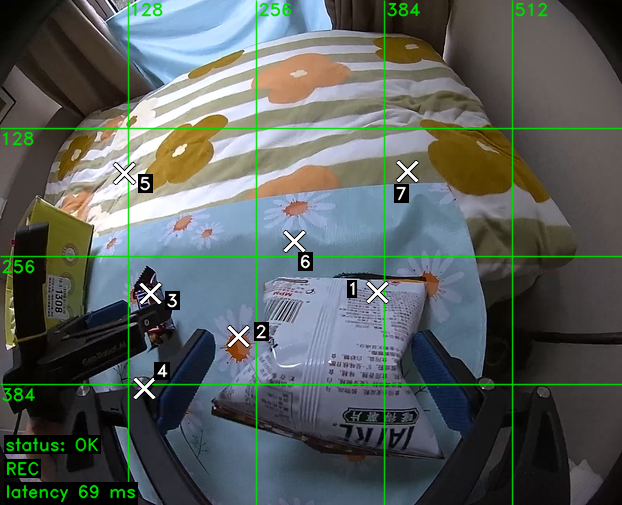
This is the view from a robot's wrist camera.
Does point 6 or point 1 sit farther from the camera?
point 6
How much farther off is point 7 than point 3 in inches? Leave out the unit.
5.5
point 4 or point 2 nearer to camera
point 4
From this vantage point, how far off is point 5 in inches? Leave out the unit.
23.7
